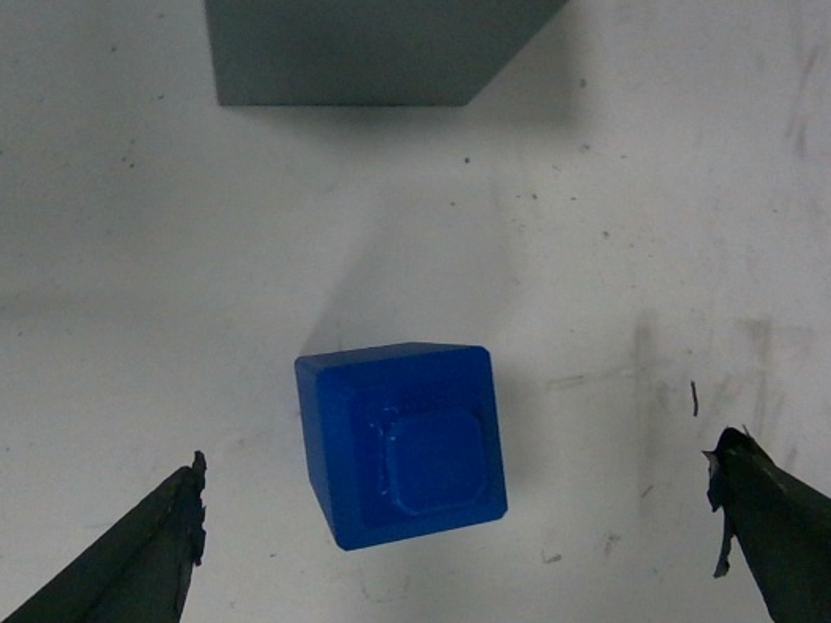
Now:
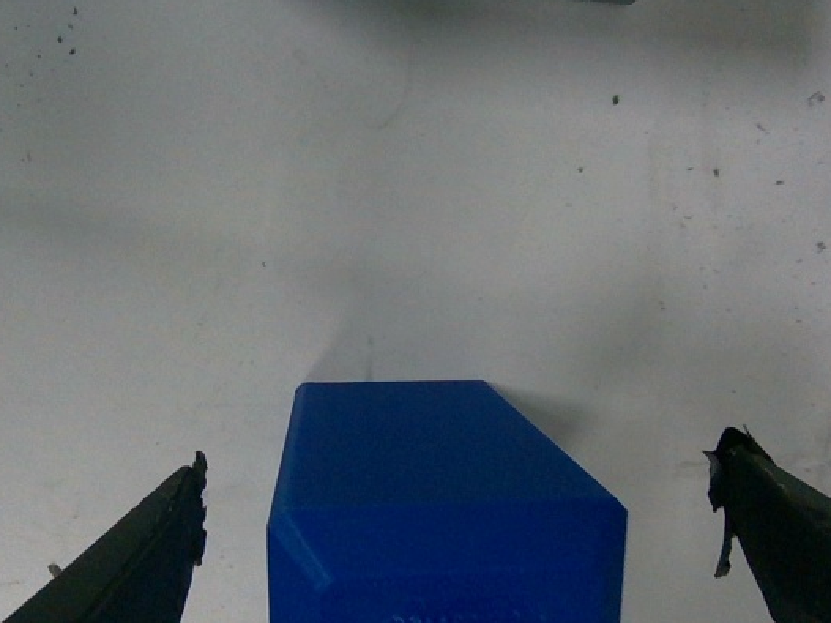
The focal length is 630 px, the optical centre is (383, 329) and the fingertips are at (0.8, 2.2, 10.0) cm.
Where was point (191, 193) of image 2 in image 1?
[213, 244]
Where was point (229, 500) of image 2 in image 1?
[259, 443]
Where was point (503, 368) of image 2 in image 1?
[425, 331]
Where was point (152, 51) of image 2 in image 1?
[181, 161]
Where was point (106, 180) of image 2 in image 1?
[158, 242]
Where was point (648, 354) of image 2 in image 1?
[514, 312]
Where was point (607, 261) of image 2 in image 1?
[478, 257]
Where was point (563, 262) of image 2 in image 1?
[451, 261]
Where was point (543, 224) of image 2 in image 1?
[435, 240]
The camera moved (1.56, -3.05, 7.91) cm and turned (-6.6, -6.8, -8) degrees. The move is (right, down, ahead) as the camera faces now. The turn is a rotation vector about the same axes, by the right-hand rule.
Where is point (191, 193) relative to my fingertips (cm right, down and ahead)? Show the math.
Match in image 1: (213, 244)
Lens distortion: small
Corrected for the turn = (213, 244) rotated by (6.6, 6.8, 8) degrees = (306, 154)
Disparity in x = 306 − 191 = 115 px
Pixels from centre = 306 − 383 = -77 px
Depth = (focal length × move right − pixels from centre × move ahead) / disparity = (630 × 1.56 − (-77) × 7.91) / 115 = (982.8 − (-609.07)) / 115 = 1591.87 / 115 = 13.8 cm
Right of the camera = (x − centre x) × depth / focal length = (191 − 383) × 13.8 / 630 = -4.2 cm
Down from the camera = (y − centre y) × depth / focal length = (193 − 329) × 13.8 / 630 = -3.0 cm
From the fingertips = (right, down, depth) − fingertips = (-4.2, -3.0, 13.8) − (0.8, 2.2, 10.0) = (-5.0, -5.2, 3.8) cm
Would the fingertips close on that exact spot? no
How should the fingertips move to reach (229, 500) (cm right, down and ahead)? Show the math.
Match in image 1: (259, 443)
Lens distortion: small
Corrected for the turn = (259, 443) rotated by (6.6, 6.8, 8) degrees = (327, 356)
Disparity in y = 356 − 500 = -144 px
Pixels from centre = 356 − 329 = 27 px
Depth = (focal length × move down − pixels from centre × move ahead) / disparity = (630 × (-3.05) − 27 × 7.91) / (-144) = (-1921.5 − 213.57) / (-144) = -2135.07 / (-144) = 14.8 cm
Right of the camera = (x − centre x) × depth / focal length = (229 − 383) × 14.8 / 630 = -3.6 cm
Down from the camera = (y − centre y) × depth / focal length = (500 − 329) × 14.8 / 630 = 4.0 cm
From the fingertips = (right, down, depth) − fingertips = (-3.6, 4.0, 14.8) − (0.8, 2.2, 10.0) = (-4.4, 1.8, 4.8) cm
Would the fingertips close on that exact spot? no
